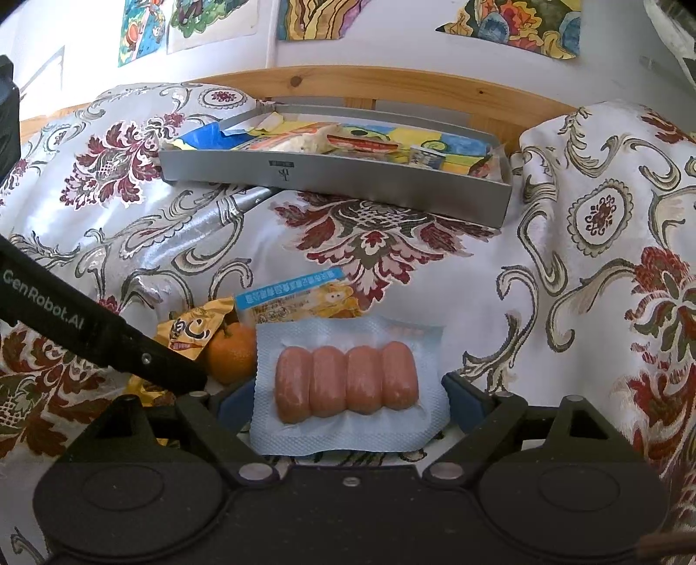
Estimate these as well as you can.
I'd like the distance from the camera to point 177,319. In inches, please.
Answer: Point 177,319 sits about 6.6 inches away.
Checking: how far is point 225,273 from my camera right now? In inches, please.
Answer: It's about 8.2 inches away.
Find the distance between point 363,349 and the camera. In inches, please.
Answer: 5.8 inches.
